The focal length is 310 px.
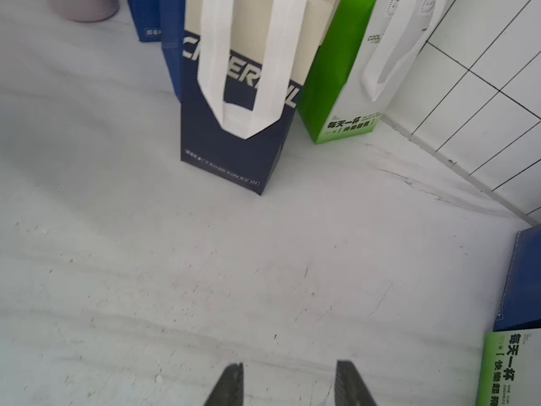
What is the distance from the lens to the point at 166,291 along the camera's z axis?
368 millimetres

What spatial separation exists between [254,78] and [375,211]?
290 mm

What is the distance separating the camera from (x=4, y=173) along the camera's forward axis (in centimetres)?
39.1

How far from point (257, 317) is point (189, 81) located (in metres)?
0.259

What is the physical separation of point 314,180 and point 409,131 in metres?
0.261

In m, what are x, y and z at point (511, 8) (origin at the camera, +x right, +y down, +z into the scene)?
(0.328, -0.247, 0.400)

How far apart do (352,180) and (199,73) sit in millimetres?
294

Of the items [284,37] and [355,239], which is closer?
[284,37]

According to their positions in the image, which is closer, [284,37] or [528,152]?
[284,37]

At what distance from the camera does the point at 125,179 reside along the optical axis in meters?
0.419

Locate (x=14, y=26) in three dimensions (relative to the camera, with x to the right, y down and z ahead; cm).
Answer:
(-38.3, -24.9, 49.4)

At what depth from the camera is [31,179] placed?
1.293 feet

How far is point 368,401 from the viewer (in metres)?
0.074

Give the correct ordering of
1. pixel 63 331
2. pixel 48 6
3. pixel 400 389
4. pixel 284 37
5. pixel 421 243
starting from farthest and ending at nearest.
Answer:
pixel 48 6
pixel 421 243
pixel 400 389
pixel 63 331
pixel 284 37

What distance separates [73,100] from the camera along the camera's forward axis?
1.496 feet

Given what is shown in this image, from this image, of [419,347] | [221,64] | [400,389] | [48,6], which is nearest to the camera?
[221,64]

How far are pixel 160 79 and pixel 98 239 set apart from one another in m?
0.259

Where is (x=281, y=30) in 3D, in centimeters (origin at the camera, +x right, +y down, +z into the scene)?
(1.0, -13.1, 25.4)

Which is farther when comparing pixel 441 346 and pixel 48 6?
pixel 48 6

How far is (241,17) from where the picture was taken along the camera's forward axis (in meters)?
0.260

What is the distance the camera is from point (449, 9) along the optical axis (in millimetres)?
441

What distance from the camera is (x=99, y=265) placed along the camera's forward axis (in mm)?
366

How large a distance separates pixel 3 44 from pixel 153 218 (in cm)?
33.8
